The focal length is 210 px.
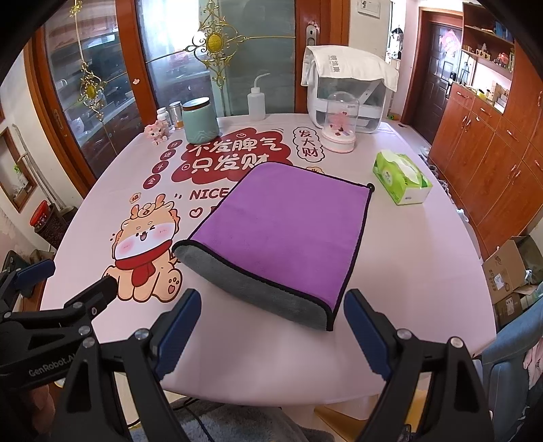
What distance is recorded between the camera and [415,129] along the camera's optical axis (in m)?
2.35

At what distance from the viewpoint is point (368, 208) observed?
41.0 cm

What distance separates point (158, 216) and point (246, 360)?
35.4cm

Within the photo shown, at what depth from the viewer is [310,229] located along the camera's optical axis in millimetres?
382

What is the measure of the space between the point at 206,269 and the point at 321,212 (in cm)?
24.2

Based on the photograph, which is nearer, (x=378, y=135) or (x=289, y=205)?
(x=289, y=205)

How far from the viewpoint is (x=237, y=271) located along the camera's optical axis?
12.78 inches

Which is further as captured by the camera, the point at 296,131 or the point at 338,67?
the point at 296,131

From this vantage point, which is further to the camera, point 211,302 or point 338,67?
point 338,67

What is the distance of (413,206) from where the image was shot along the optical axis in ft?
1.37

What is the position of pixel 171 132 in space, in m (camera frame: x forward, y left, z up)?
(0.694, 0.403, 0.406)

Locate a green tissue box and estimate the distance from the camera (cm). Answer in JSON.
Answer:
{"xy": [402, 182], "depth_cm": 38.5}

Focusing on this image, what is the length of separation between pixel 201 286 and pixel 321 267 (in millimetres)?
203

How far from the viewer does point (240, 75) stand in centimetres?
64.1

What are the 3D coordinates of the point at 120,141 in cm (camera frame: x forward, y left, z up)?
(134.8, 134.8, 82.0)

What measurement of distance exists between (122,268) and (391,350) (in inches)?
17.88

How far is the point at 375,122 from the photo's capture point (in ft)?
1.94

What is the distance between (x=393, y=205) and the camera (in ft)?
1.38
